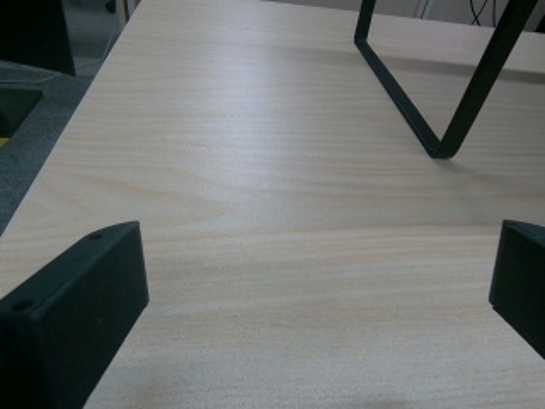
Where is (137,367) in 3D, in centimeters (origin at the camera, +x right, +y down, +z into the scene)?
(-4.6, 5.6, 12.7)

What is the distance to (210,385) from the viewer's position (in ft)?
0.41

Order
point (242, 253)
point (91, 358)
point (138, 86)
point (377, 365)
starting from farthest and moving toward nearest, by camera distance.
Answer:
point (138, 86) → point (242, 253) → point (377, 365) → point (91, 358)

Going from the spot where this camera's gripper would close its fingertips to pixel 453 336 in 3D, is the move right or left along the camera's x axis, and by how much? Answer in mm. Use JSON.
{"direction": "right", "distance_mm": 61}

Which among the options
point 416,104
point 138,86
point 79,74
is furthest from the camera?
point 79,74

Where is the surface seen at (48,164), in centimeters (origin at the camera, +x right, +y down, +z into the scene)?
(-11.7, -2.1, 19.7)

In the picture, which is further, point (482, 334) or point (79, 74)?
point (79, 74)

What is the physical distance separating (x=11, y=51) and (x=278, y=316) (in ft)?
4.63

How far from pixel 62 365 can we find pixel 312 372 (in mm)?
92

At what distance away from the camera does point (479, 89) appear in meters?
0.22

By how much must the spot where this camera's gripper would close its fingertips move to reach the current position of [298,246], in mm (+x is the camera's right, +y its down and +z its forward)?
(-1, 12, 63)

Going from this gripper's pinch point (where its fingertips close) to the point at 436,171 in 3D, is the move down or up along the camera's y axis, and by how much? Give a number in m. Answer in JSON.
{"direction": "up", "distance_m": 0.029}

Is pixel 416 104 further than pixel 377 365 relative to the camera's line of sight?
Yes

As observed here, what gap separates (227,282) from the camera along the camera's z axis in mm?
156

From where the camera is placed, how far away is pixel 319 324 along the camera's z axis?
0.15m

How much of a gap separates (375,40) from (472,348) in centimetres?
36.7

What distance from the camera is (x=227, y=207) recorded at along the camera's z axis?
190 mm

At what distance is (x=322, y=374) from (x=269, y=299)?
36 mm

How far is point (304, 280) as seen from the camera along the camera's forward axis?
16.1 centimetres

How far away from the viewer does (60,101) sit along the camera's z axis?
1352 mm

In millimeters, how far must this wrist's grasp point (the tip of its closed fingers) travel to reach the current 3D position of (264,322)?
52

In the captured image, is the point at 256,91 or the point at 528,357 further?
the point at 256,91

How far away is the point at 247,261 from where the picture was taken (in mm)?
166

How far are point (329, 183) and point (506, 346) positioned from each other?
116 millimetres

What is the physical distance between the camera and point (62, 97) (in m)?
1.37

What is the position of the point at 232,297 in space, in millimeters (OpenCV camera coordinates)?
(-16, 38, 151)

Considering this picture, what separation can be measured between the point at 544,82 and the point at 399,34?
0.17 meters
